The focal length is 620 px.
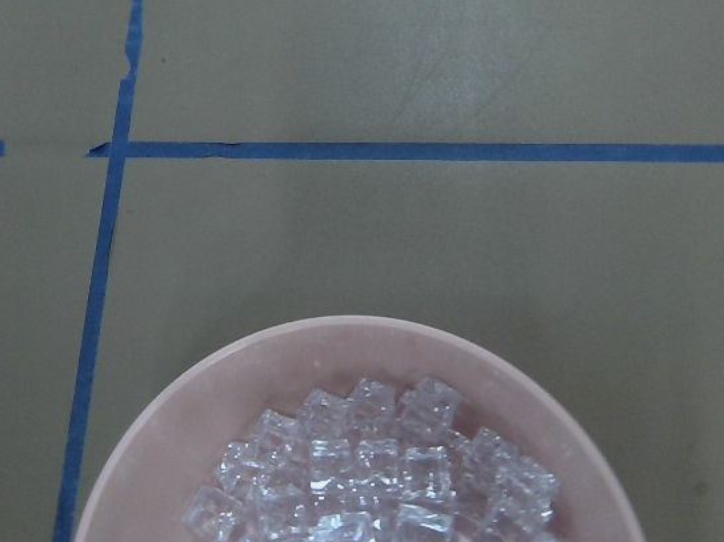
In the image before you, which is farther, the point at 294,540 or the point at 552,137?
the point at 552,137

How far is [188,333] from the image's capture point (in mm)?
332

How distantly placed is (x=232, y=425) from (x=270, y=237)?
0.108m

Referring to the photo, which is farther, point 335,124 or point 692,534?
point 335,124

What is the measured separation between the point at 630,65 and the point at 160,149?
0.271 m

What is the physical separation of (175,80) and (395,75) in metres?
0.131

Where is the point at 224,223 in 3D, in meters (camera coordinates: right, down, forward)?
(-0.077, -0.027, 0.344)

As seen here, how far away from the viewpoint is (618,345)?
31.5 centimetres

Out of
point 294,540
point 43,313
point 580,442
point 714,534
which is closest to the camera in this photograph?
point 580,442

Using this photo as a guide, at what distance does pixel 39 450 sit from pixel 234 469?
120 millimetres

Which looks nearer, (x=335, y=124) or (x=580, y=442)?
(x=580, y=442)

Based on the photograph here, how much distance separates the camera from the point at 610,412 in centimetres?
30.8

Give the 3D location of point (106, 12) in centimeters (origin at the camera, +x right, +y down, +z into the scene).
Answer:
(-15.9, -16.1, 38.1)

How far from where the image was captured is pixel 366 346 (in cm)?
25.1

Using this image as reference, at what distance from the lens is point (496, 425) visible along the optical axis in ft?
0.873

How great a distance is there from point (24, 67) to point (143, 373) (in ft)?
0.684

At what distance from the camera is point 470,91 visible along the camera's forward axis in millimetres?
351

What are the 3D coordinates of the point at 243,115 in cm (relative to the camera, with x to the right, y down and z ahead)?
(-6.9, -9.1, 35.8)

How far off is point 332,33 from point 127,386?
0.233 meters

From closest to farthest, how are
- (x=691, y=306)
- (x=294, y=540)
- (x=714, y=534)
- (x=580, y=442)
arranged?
(x=580, y=442)
(x=294, y=540)
(x=714, y=534)
(x=691, y=306)

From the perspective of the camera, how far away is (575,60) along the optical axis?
1.151 ft

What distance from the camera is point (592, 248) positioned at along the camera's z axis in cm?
32.7

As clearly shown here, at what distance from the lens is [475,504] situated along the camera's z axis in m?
0.268
